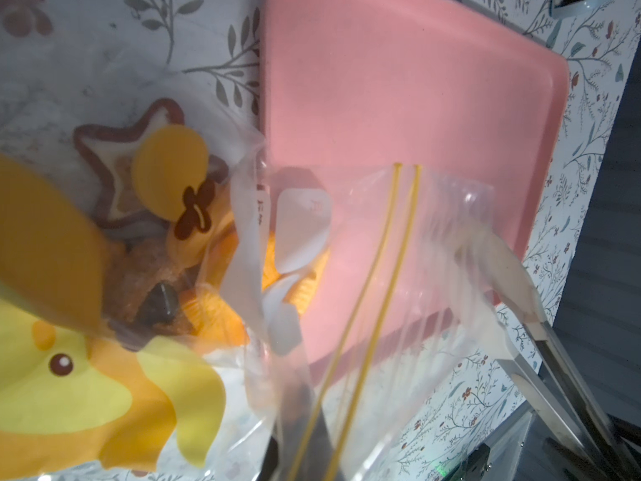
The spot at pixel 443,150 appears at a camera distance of 0.21 m.
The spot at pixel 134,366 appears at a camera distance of 0.10 m.
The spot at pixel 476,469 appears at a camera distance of 0.45 m.
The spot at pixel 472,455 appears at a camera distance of 0.45 m.
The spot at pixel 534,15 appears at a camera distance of 0.24 m.
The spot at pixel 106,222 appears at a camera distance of 0.10 m.
